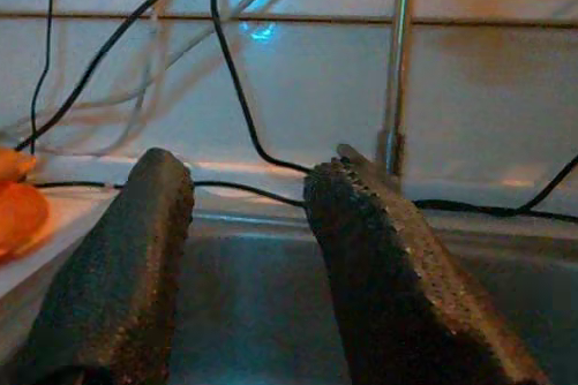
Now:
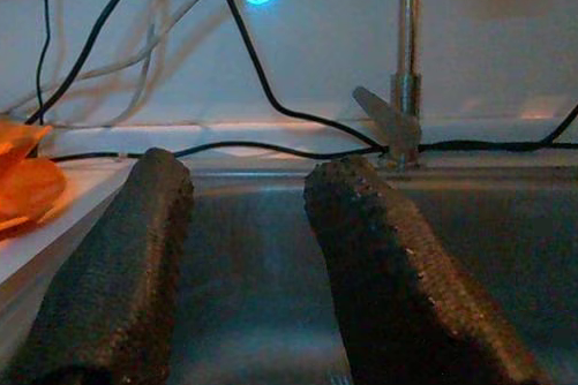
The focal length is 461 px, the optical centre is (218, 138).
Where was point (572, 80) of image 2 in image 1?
[553, 150]
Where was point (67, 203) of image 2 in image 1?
[47, 235]
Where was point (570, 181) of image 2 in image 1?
[544, 253]
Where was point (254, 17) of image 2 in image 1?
[249, 63]
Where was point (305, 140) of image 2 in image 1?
[287, 186]
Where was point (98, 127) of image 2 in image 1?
[88, 155]
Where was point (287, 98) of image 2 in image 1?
[272, 146]
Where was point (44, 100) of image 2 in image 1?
[37, 126]
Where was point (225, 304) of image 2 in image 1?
[196, 347]
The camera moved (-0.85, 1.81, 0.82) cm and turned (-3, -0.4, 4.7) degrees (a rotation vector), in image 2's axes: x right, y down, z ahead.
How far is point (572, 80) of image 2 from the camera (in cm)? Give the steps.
Match in image 1: (553, 150)
Lens distortion: too large to triangulate
Depth by eye ≈ 44.5 cm
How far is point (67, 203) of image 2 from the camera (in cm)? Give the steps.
Match in image 1: (47, 235)
Lens distortion: small
Without the rotation = (47, 235) rotated by (3, 0.4, -4.7) degrees = (60, 223)
Disparity in y = 223 − 203 = 20 px
Pixels from centre = 223 − 138 = 85 px
Depth = (focal length × move down − pixels from centre × move ahead) / disparity = (461 × 1.81 − 85 × 0.82) / 20 = (834.41 − 69.7) / 20 = 764.71 / 20 = 38.2 cm
